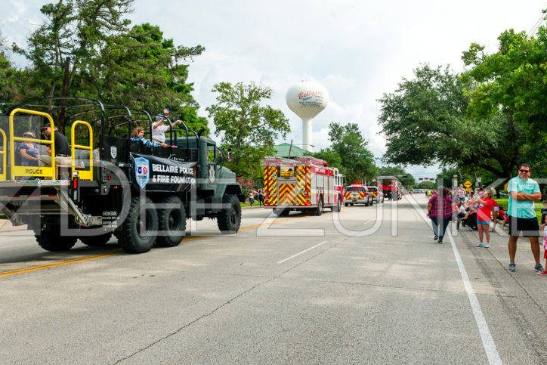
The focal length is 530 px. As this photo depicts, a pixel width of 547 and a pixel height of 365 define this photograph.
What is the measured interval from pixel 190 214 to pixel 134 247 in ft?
9.11

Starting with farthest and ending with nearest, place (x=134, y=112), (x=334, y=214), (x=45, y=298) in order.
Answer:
(x=334, y=214) > (x=134, y=112) > (x=45, y=298)

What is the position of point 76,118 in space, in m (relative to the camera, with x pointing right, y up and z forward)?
(-4.80, 1.56, 12.87)

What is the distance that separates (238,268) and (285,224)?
11.8 meters

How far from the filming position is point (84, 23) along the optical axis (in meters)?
34.5

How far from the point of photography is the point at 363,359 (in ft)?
15.4

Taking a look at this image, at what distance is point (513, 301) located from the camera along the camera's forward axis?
7184 millimetres

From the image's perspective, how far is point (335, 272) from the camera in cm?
934

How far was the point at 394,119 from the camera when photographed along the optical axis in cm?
4845

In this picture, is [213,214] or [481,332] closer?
[481,332]

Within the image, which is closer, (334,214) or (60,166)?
(60,166)

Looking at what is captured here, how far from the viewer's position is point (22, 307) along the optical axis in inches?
253

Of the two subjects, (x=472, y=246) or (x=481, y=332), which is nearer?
(x=481, y=332)

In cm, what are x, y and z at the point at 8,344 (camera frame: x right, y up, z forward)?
(-248, -152, 496)

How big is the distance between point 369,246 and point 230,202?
4.38 metres

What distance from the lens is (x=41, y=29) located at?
34.4 metres

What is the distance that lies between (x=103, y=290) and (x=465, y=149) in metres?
38.7

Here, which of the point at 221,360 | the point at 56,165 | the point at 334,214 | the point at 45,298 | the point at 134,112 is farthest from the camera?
the point at 334,214

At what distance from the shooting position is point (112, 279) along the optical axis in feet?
27.0

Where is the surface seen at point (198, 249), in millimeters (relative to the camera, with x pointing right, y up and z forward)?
(-1718, -1535, 12132)

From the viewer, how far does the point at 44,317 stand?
19.6 ft

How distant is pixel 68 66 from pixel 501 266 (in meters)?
30.0

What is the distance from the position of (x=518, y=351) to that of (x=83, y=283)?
5879mm
